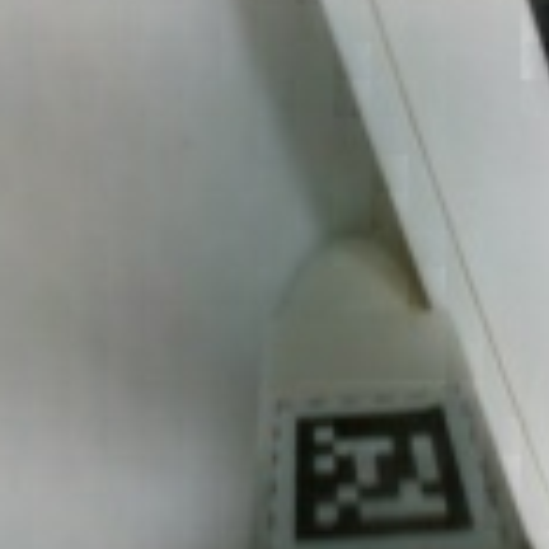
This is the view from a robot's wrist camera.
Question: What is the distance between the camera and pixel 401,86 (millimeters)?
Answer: roughly 117 millimeters

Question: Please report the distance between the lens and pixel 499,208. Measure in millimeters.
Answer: roughly 119 millimeters

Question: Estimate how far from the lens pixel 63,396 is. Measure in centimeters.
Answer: roughly 15.5 centimeters

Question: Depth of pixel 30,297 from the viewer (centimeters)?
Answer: roughly 15.3 centimeters

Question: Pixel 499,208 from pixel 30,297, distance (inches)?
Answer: roughly 3.6 inches

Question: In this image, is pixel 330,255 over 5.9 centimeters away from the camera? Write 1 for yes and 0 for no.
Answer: 1

